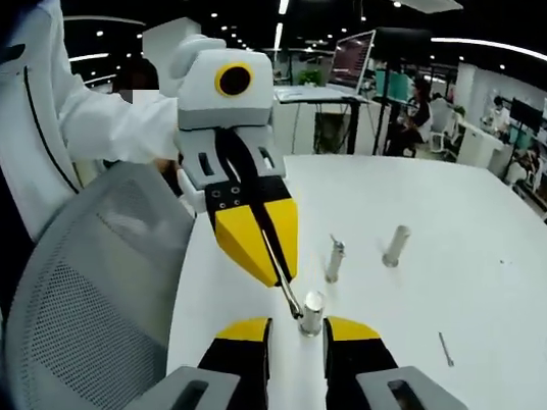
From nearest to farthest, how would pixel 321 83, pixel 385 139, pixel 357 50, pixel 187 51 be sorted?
pixel 187 51, pixel 357 50, pixel 385 139, pixel 321 83

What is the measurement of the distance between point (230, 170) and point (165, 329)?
256 millimetres

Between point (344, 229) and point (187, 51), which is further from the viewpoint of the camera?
point (344, 229)

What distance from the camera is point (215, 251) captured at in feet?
1.04

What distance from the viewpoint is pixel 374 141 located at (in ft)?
6.25

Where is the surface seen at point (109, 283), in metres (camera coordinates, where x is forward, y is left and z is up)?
(0.200, 0.206, -0.090)

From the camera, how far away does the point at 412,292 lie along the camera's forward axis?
0.23 metres

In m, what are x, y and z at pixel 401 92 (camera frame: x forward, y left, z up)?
(1.420, -1.053, 0.986)

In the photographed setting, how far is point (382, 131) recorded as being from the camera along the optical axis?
1.91 m

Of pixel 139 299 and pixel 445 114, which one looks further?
pixel 445 114

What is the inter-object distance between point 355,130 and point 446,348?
0.86 metres

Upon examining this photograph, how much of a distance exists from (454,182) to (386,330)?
1.920 ft

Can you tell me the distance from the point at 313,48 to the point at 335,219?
17.565 feet

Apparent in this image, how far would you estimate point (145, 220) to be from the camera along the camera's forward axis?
30.6 centimetres

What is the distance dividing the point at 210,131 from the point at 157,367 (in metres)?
0.28

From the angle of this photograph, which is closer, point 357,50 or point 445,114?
point 357,50

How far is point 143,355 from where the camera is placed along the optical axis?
18.1 cm

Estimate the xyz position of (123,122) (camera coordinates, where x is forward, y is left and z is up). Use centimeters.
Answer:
(21.3, 19.0, 10.8)

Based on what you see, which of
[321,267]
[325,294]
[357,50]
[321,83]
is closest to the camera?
[325,294]

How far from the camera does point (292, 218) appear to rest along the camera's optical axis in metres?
0.13

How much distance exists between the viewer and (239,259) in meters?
0.11

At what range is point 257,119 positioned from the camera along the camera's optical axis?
170 millimetres

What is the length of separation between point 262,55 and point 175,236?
316 mm
